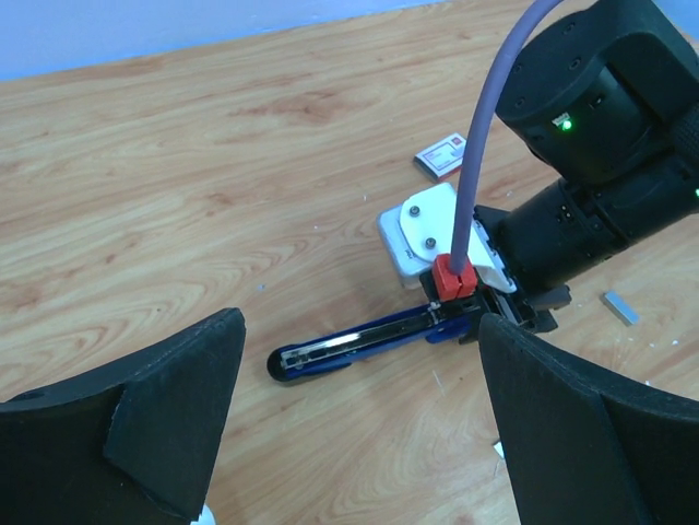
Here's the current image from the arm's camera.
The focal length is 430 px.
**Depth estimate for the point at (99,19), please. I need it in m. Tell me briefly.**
About 0.462 m.

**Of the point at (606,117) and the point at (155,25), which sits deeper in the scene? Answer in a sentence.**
The point at (155,25) lies farther out.

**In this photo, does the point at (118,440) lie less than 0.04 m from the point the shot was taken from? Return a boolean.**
False

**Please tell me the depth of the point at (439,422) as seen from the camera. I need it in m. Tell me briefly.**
Roughly 0.345 m from the viewpoint.

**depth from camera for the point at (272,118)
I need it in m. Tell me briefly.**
0.488 m.

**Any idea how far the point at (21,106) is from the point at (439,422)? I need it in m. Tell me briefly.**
Estimated: 0.529 m.

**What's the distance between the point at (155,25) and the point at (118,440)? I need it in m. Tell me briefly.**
Roughly 0.554 m in a straight line.

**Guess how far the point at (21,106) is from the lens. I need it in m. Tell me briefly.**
0.450 m.

